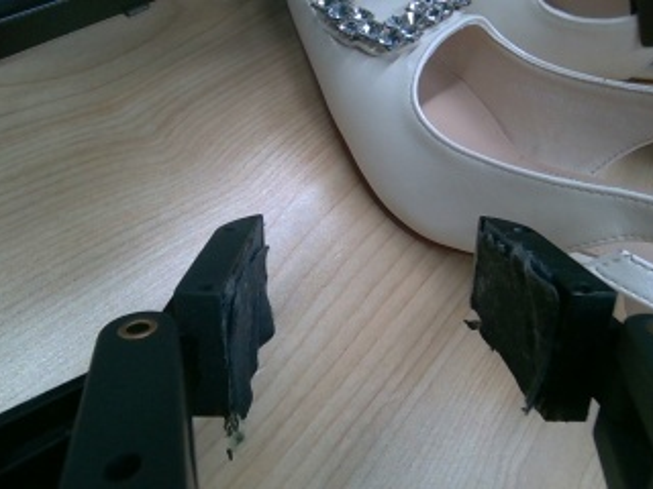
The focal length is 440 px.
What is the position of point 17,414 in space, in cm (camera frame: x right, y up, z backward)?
(-4.4, -2.4, -6.3)

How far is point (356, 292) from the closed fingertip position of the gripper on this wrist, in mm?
44

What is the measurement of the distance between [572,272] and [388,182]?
87mm

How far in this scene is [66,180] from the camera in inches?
5.35

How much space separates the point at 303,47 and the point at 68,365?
5.94 inches

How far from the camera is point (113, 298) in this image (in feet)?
0.416

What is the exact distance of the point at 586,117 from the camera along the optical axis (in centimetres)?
16.3

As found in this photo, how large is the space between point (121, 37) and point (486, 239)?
150mm

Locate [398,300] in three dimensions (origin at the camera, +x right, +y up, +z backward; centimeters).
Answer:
(2.6, -2.0, -15.8)

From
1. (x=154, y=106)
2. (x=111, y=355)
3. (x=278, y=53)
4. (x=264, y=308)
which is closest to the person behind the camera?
(x=111, y=355)

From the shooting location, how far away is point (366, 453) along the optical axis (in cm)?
13.3

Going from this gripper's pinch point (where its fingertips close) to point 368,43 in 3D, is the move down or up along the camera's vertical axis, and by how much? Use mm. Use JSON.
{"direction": "up", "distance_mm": 70}

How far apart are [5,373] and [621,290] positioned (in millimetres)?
154

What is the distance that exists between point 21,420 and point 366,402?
0.098 m

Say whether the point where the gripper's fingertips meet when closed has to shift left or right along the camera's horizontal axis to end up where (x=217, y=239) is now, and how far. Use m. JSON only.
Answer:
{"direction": "left", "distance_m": 0.033}

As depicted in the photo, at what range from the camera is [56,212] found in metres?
0.131

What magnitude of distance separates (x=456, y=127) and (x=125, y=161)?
139 mm

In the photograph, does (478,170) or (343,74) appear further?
(343,74)

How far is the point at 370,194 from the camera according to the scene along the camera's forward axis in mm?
172

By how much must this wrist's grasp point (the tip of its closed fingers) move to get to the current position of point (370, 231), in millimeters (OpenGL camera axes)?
(6, 7, -53)

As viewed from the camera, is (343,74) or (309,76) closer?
(343,74)

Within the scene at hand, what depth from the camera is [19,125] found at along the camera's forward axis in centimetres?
13.8

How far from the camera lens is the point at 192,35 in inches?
6.86

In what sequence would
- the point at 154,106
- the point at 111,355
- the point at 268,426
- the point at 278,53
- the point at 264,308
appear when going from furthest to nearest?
1. the point at 278,53
2. the point at 154,106
3. the point at 268,426
4. the point at 264,308
5. the point at 111,355

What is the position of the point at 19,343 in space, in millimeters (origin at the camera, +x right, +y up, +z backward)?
(-80, -26, -115)

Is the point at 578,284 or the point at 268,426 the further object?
the point at 268,426

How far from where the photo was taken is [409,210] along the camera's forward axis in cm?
15.8
